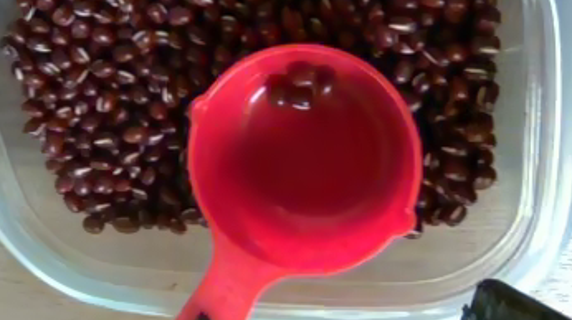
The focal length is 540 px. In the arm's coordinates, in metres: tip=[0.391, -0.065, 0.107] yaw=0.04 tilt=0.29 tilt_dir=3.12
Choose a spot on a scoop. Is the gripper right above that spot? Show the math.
Scoop: pixel (305, 175)
Where the gripper would land: (278, 147)
Error right in the picture ≈ 0.009 m
Error up in the picture ≈ -0.007 m
Picture right, in the arm's axes = (cos(yaw), sin(yaw)) = (cos(0.04), sin(0.04)) = (0.999, 0.040)
Picture up, in the arm's axes = (-sin(yaw), cos(yaw)) = (-0.040, 0.999)
Move = error right × picture right + error up × picture up = 0.009 × (0.999, 0.040) + (-0.007) × (-0.040, 0.999) = (0.009, -0.007) m
Goal = tip + move = (0.391, -0.065) + (0.009, -0.007) = (0.400, -0.072) m
Length of the move = √(0.009² + (-0.007)²) = 0.011 m
Lined up (within 0.02 m)? 0.011 < 0.02, so yes
